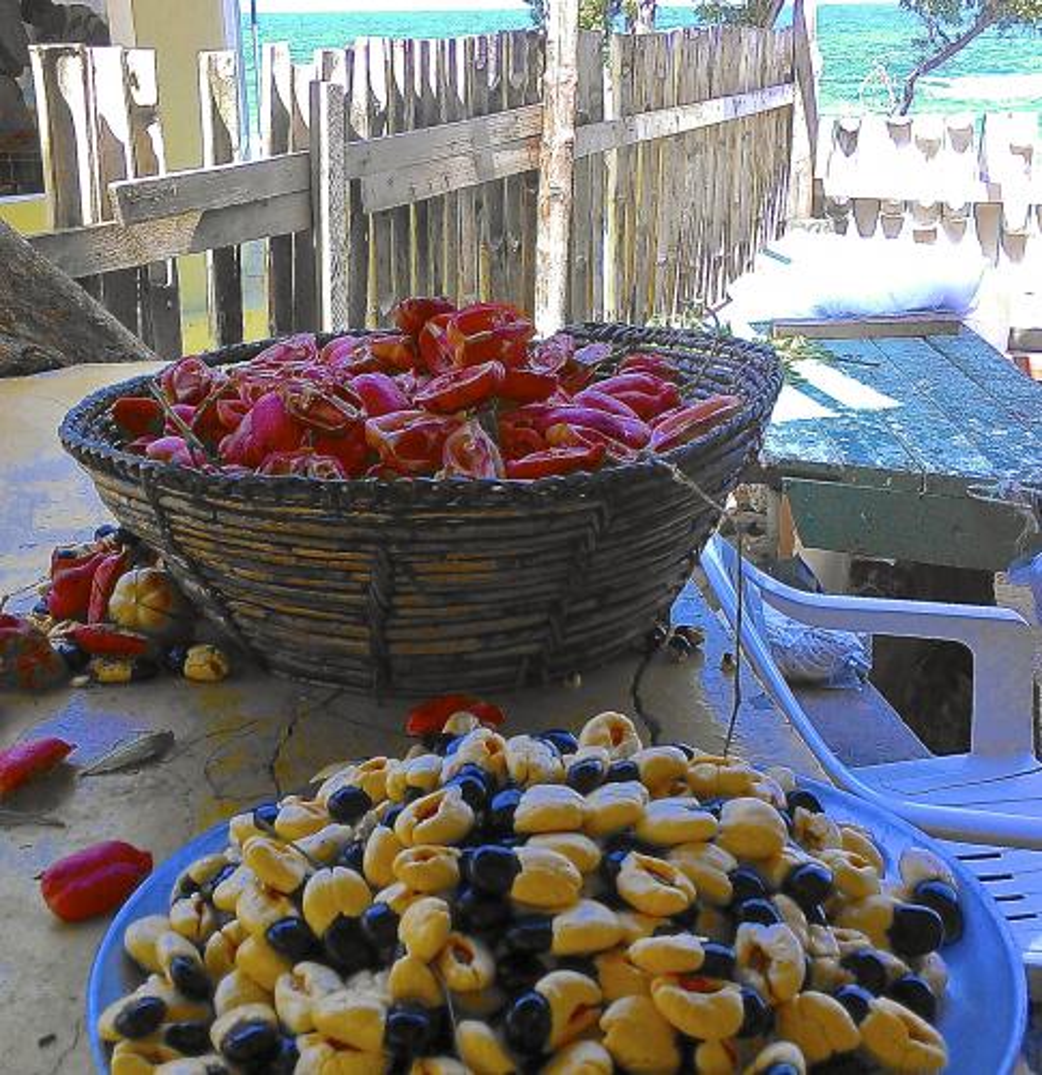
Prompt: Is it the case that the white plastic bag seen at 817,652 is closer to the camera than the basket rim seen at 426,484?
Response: no

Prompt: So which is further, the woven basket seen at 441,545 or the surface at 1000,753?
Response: Probably the surface at 1000,753.

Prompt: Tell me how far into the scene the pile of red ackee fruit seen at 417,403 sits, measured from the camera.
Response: Roughly 140.4 cm.

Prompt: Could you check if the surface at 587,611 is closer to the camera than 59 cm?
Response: no

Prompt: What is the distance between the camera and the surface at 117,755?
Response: It's about 137.2 cm away.

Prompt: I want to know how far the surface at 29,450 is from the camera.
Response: Around 205.9 cm.

